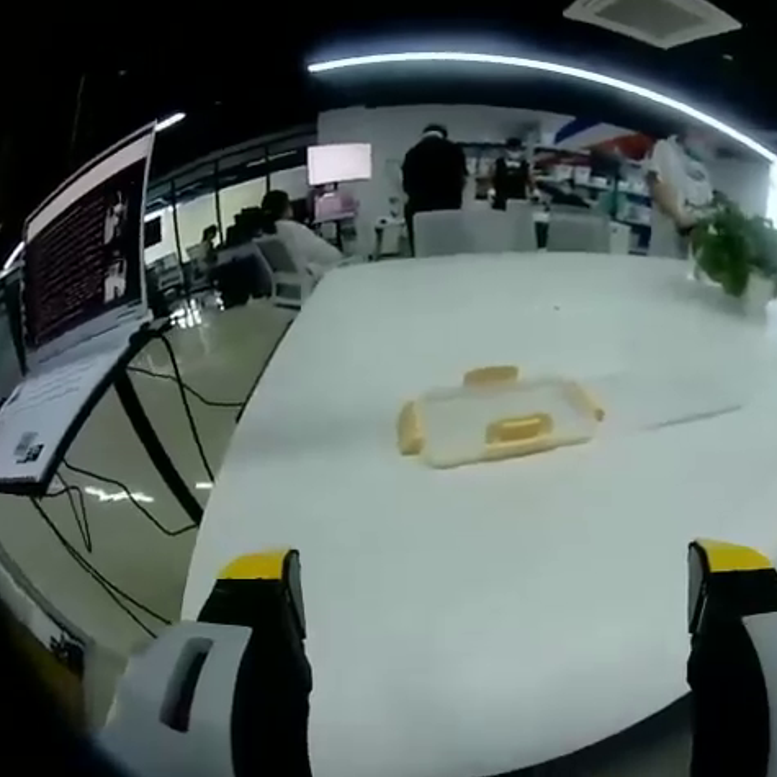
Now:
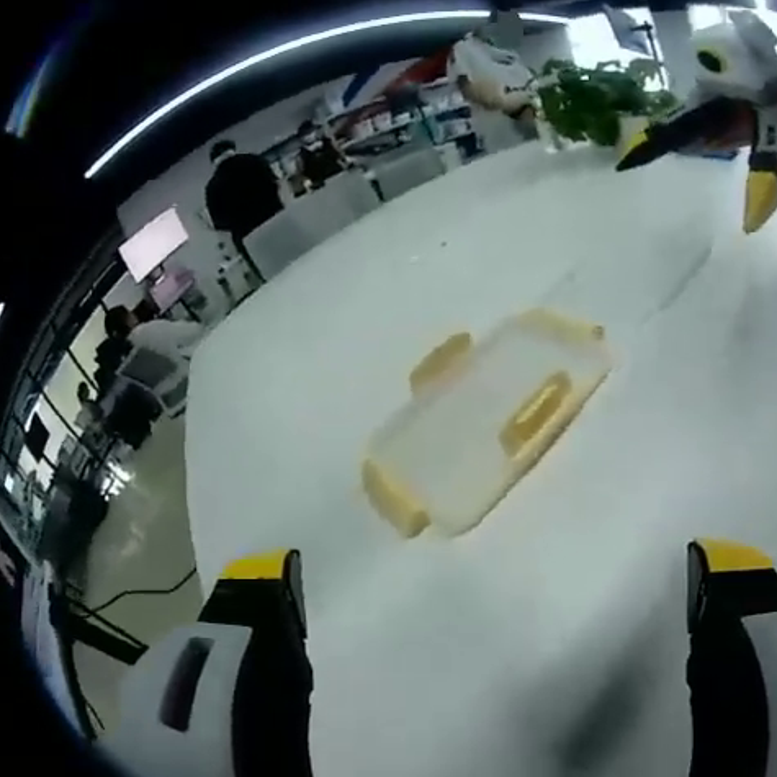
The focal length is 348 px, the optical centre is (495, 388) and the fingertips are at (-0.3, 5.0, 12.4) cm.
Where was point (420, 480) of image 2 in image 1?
[432, 429]
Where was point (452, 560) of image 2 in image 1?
[421, 479]
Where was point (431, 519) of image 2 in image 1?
[421, 451]
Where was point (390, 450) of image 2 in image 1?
[428, 405]
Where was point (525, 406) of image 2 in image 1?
[512, 420]
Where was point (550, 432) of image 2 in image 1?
[522, 448]
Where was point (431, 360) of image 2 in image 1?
[483, 372]
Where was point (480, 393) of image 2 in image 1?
[501, 407]
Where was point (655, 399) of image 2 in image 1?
[602, 469]
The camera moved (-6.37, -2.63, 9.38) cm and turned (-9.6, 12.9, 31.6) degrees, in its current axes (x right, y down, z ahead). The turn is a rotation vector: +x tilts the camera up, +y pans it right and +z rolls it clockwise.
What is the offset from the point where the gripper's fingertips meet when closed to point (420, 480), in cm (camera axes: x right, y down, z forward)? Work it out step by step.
Same point in image 1: (432, 429)
Lens distortion: small
Without the rotation = (432, 429) rotated by (9.6, -12.9, -31.6) degrees = (369, 424)
Disparity in y = 424 − 480 = -56 px
Pixels from centre = 424 − 388 = 36 px
Depth = (focal length × move down − pixels from centre × move ahead) / disparity = (348 × (-2.63) − 36 × 9.38) / (-56) = (-915.24 − 337.68) / (-56) = -1252.92 / (-56) = 22.4 cm
Right of the camera ≈ -5.0 cm
Down from the camera ≈ 6.1 cm
From the fingertips = (right, down, depth) − fingertips = (-5.0, 6.1, 22.4) − (-0.3, 5.0, 12.4) = (-4.7, 1.1, 10.0) cm
Would closing now pinch that exact spot? no
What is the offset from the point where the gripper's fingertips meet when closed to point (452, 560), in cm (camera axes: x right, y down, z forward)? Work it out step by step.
Same point in image 1: (421, 479)
Lens distortion: too large to triangulate
Estimated depth ≈ 17.8 cm
Right of the camera ≈ -2.4 cm
Down from the camera ≈ 9.7 cm
From the fingertips = (right, down, depth) − fingertips = (-2.4, 9.7, 17.8) − (-0.3, 5.0, 12.4) = (-2.1, 4.7, 5.4) cm
Would closing now pinch that exact spot? no
